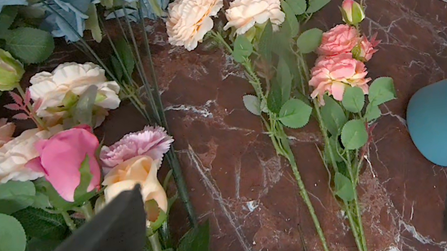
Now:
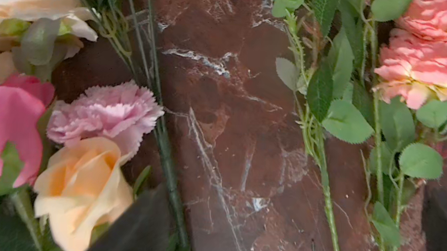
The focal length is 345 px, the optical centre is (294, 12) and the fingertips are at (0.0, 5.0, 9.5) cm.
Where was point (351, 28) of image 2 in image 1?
[287, 58]
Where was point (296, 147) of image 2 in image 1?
[270, 156]
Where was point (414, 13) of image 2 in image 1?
[324, 41]
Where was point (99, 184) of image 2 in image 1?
[143, 176]
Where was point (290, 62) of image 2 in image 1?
[253, 96]
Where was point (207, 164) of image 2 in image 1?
[208, 184]
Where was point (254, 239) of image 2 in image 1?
[254, 235]
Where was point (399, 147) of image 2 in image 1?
[339, 131]
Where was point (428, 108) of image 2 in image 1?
[347, 96]
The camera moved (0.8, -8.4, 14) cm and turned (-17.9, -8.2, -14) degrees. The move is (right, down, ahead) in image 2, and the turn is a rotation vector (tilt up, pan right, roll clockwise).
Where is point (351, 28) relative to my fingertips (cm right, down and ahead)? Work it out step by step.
Same point in image 1: (287, 58)
Lens distortion: small
Without the rotation = (287, 58) rotated by (17.9, 8.2, 14) degrees = (339, -47)
Parallax in y = -47 - 28 = -75 px
Pixels from centre = -47 - 12 = -59 px
Depth = (focal length · move down - pixels from centre · move ahead) / parallax = (345 · (-8.4) - (-59) · 14) / (-75) = (-2898 - (-826)) / (-75) = -2072 / (-75) = 27.6 cm
Right of the camera = (x - centre x) · depth / focal length = (351 - 294) · 27.6 / 345 = 4.6 cm
Down from the camera = (y - centre y) · depth / focal length = (28 - 12) · 27.6 / 345 = 1.3 cm
Offset = (right, down, depth) - fingertips = (4.6, 1.3, 27.6) - (0.0, 5.0, 9.5) = (4.6, -3.7, 18.1) cm
Between the fingers? no
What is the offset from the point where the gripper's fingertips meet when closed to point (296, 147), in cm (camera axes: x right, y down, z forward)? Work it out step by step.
Same point in image 1: (270, 156)
Lens distortion: small
Without the rotation = (270, 156) rotated by (17.9, 8.2, 14) degrees = (300, 38)
Parallax in y = 38 - 147 = -109 px
Pixels from centre = 38 - 12 = 26 px
Depth = (focal length · move down - pixels from centre · move ahead) / parallax = (345 · (-8.4) - 26 · 14) / (-109) = (-2898 - 364) / (-109) = -3262 / (-109) = 29.9 cm
Right of the camera ≈ 0.2 cm
Down from the camera ≈ 11.0 cm
Offset = (right, down, depth) - fingertips = (0.2, 11.0, 29.9) - (0.0, 5.0, 9.5) = (0.2, 6.0, 20.4) cm
Between the fingers? no
